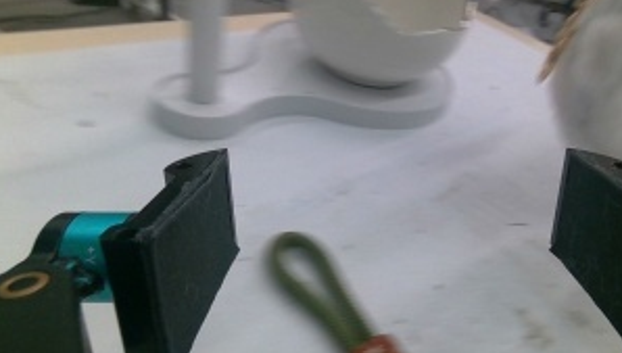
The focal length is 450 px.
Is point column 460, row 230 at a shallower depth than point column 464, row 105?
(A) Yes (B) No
(A) Yes
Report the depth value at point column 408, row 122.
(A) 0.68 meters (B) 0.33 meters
(B) 0.33 meters
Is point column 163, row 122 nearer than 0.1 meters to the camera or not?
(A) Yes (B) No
(B) No
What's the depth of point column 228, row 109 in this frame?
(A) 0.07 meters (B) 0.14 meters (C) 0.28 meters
(C) 0.28 meters
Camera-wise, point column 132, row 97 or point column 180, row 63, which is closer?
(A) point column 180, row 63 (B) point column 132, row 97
(B) point column 132, row 97
